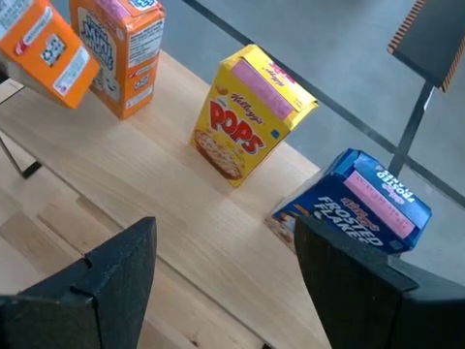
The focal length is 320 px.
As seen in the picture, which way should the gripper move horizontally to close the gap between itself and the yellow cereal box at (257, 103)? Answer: Right
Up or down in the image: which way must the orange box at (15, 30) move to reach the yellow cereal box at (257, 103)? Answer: Down
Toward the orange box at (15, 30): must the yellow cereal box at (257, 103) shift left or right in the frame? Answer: Left
